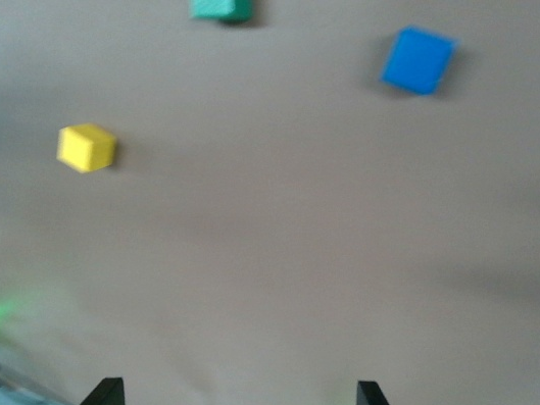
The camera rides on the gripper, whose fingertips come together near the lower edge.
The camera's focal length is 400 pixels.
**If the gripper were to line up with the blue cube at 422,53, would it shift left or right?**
right

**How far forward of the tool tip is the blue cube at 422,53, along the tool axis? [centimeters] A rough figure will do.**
23 cm

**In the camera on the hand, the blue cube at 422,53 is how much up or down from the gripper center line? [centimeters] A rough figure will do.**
up: 22 cm

